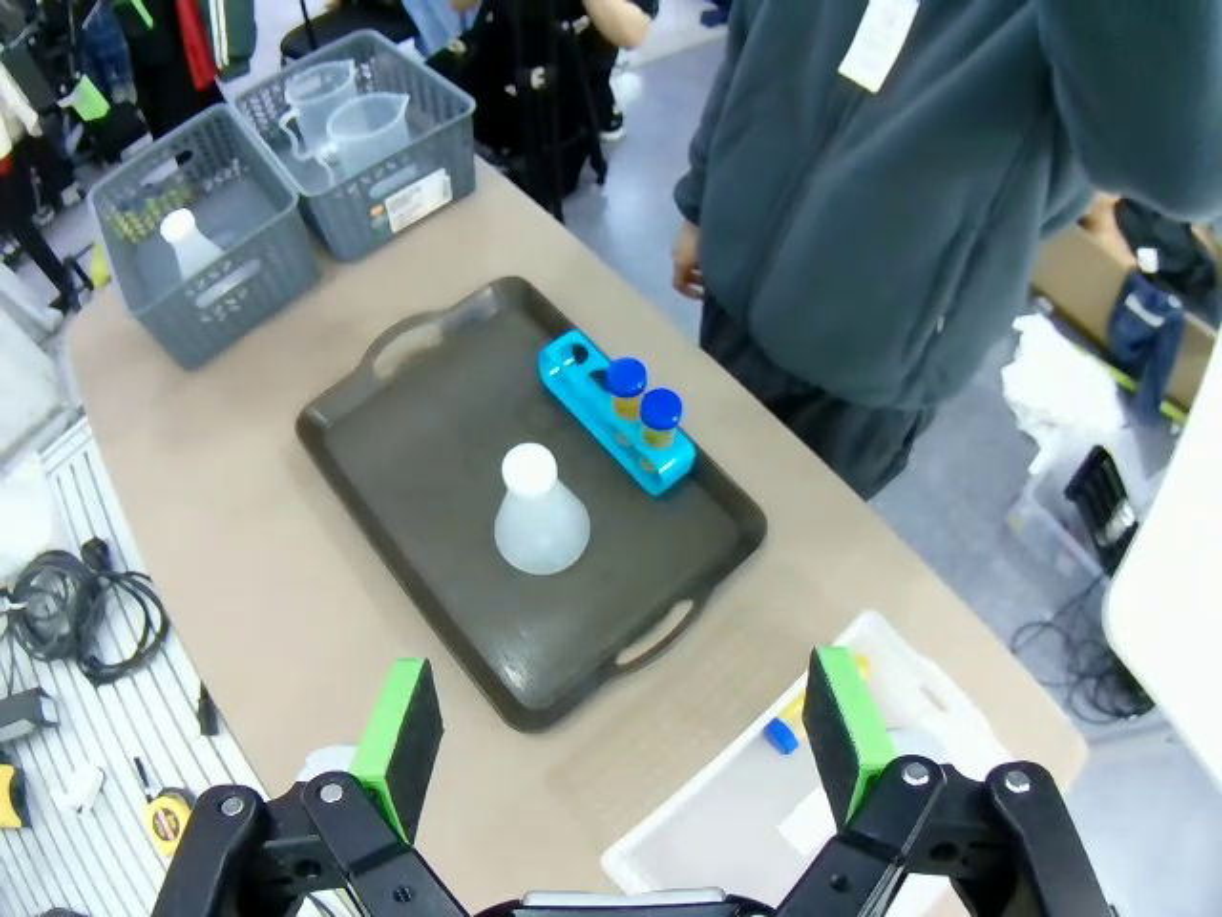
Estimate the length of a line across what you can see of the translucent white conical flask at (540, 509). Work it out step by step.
Physical size ≈ 7.2 cm
Opposite edges: (499, 509), (585, 509)
Size in pixels = 585 - 499 = 86 px
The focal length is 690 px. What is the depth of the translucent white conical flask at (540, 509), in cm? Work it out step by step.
Distance from the camera = focal length × physical size / size in pixels = 690 × 7.2 / 86 = 57.8 cm
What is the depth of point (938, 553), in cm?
159.0
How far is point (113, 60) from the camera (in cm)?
112.0
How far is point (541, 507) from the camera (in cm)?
52.4
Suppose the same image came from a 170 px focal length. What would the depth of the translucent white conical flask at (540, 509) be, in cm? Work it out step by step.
Distance from the camera = focal length × physical size / size in pixels = 170 × 7.2 / 86 = 14.2 cm
